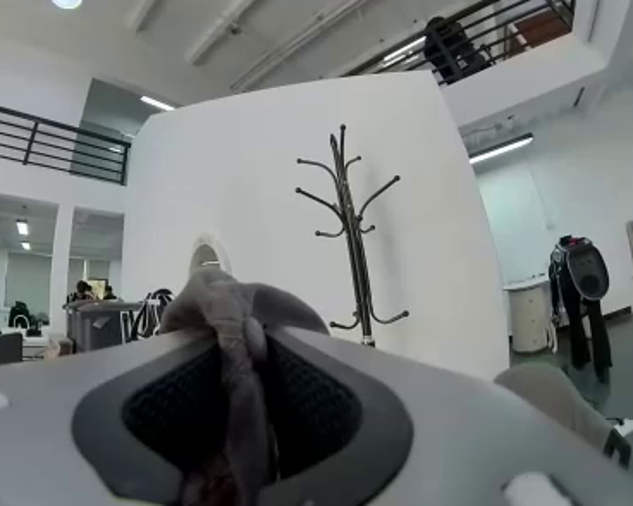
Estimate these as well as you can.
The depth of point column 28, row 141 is 2.02 m.
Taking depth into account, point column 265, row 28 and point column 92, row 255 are 7.08 m apart.
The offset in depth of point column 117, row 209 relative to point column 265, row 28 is -0.94 m.
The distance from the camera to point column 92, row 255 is 5.14 m.
